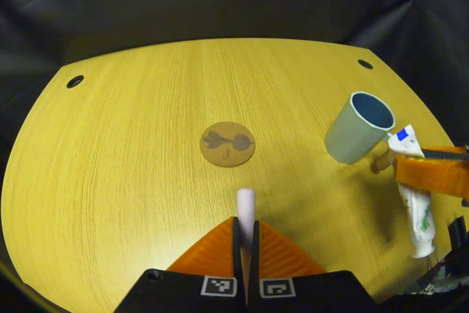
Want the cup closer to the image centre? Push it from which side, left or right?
Right
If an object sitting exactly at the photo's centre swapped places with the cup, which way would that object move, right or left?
Right
